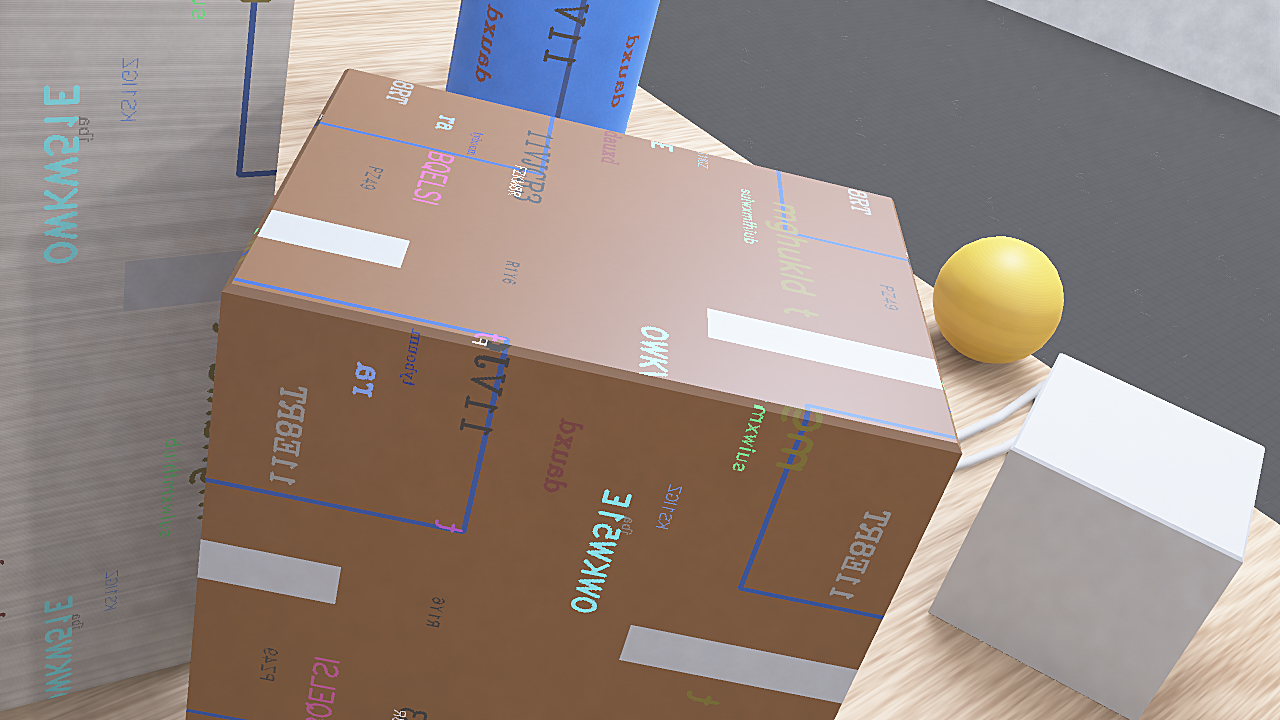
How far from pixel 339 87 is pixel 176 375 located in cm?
6.1

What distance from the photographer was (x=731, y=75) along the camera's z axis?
2.499m

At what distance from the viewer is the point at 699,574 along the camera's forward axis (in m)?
0.171

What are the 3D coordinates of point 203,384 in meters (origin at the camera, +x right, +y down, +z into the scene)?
(-0.074, 0.004, 0.229)

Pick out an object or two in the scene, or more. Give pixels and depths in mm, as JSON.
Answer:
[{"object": "ball", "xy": [998, 300], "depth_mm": 417}]

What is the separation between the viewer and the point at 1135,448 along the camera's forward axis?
0.318 metres

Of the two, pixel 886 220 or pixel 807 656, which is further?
pixel 886 220

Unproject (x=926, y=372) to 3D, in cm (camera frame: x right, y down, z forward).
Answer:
(3.6, 0.2, 17.1)

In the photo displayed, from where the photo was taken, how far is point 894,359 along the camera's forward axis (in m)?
0.172

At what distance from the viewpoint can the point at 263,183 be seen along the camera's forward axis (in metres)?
0.212

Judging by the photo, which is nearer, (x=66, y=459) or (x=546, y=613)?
(x=546, y=613)

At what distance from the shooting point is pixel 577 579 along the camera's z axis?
172 millimetres

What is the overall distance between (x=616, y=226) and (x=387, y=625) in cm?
6.1

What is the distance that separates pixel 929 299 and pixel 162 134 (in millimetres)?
322

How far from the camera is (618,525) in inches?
6.58

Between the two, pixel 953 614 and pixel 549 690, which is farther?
pixel 953 614

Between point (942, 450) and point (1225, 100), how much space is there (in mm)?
3296

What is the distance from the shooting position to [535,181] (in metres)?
0.188
